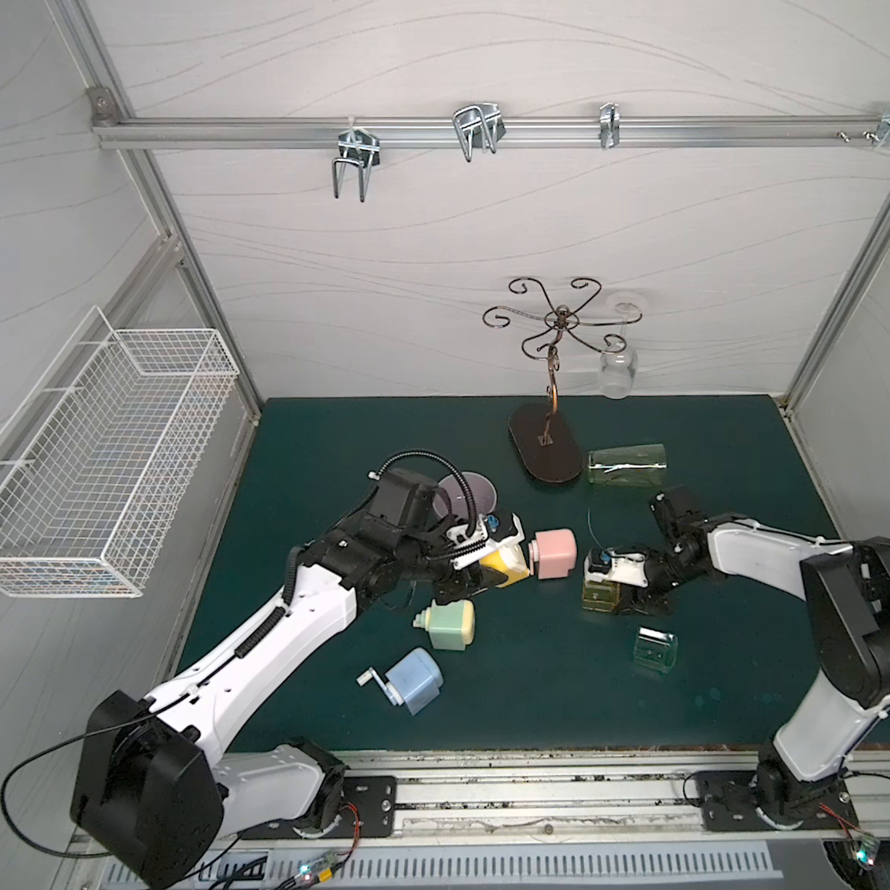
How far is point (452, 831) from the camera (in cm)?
73.9
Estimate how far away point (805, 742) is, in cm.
62.0
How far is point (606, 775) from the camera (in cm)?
78.4
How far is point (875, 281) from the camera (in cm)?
101.0
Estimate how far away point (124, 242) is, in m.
0.847
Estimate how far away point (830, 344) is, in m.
1.123
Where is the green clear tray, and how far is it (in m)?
(654, 648), 0.891 m
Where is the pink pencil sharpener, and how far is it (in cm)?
(555, 552), 91.4 cm
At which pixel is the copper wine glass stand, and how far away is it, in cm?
(546, 445), 114.8 cm
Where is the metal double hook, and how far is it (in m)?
(358, 147), 0.801 m
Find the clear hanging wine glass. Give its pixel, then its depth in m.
(615, 365), 0.998 m
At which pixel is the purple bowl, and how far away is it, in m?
(449, 491), 1.014 m
